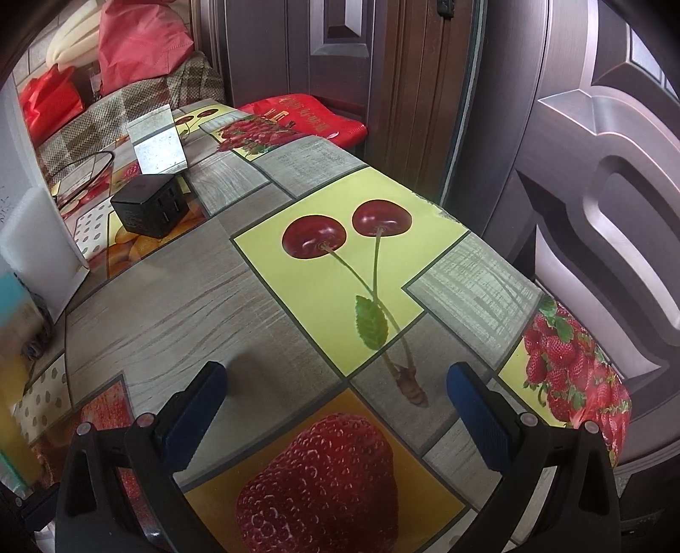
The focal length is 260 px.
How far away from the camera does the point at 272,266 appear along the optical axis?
14.9cm

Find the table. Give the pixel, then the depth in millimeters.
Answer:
[170,306], 133 millimeters

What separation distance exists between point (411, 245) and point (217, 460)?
15.4cm

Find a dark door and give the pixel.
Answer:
(595, 170)

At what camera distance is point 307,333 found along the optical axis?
4.88 inches

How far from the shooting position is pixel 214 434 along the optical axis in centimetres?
9.4

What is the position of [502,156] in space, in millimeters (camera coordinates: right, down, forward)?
(245, -196, 295)

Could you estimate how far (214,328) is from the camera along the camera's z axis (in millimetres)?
125

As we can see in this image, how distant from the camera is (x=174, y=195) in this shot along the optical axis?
0.167m

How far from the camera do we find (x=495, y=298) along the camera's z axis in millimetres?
129

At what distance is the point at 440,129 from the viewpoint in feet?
0.798

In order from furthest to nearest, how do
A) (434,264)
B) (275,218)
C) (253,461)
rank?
(275,218)
(434,264)
(253,461)

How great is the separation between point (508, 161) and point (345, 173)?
27.9cm

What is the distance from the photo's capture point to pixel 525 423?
0.186 feet

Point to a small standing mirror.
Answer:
[157, 145]

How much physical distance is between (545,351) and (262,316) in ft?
0.513

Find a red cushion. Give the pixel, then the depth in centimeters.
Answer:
(306, 113), 52.2 centimeters

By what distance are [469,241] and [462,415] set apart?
11.1cm

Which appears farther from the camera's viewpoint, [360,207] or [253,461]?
[360,207]

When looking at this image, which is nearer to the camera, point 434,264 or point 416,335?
point 416,335

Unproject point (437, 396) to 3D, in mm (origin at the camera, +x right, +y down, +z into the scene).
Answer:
(45, 48, 104)

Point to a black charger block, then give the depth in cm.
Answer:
(151, 211), 15.1 cm
